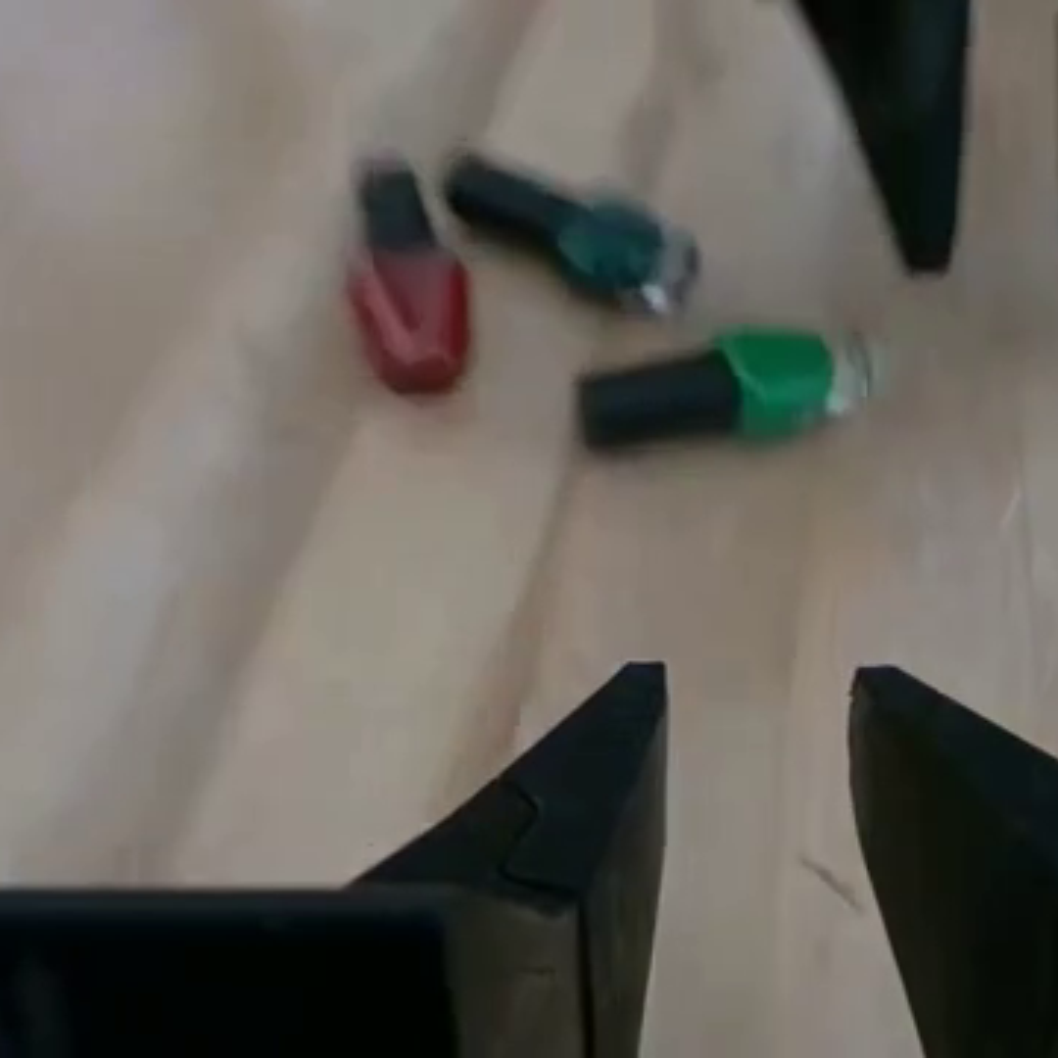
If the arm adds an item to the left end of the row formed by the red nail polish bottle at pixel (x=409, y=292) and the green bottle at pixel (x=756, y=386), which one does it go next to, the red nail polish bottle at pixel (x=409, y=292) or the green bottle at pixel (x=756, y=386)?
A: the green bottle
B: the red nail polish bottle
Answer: B
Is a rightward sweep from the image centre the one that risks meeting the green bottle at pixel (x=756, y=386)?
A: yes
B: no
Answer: A
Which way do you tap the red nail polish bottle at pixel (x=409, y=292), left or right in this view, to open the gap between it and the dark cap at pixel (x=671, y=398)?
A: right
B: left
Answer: B
